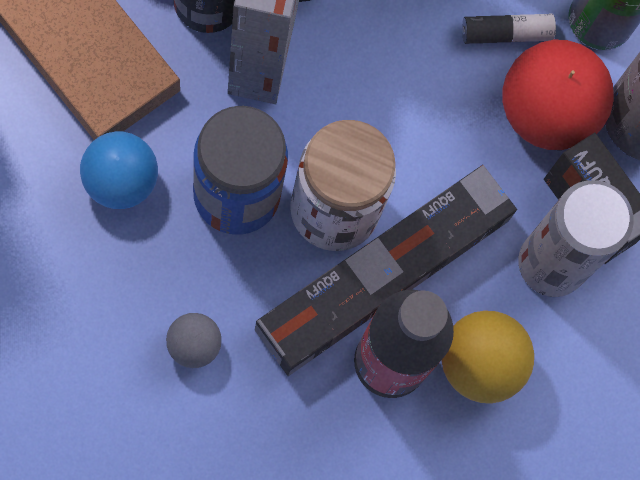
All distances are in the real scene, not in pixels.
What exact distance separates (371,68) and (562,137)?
16.1cm

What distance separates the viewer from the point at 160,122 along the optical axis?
1181 mm

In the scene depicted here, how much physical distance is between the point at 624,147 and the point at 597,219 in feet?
0.534

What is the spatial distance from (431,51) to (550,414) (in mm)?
295

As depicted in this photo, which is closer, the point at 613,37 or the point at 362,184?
the point at 362,184

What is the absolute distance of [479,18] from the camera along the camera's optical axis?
1203 millimetres

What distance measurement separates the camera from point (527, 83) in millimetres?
1142

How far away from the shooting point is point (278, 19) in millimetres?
1035

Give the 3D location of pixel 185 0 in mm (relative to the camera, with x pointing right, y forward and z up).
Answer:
(-100, 1153, 177)

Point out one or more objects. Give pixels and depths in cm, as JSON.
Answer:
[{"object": "can", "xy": [575, 238], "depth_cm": 104.3}]

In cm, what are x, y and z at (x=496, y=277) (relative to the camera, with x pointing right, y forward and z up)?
(13.3, 117.1, -2.8)

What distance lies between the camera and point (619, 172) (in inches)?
44.47

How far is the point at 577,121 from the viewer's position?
113.9 centimetres

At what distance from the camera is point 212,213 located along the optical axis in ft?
3.681

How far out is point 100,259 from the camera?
1.150 meters

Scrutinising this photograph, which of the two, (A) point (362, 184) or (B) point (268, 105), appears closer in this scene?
(A) point (362, 184)

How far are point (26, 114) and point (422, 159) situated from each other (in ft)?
0.990
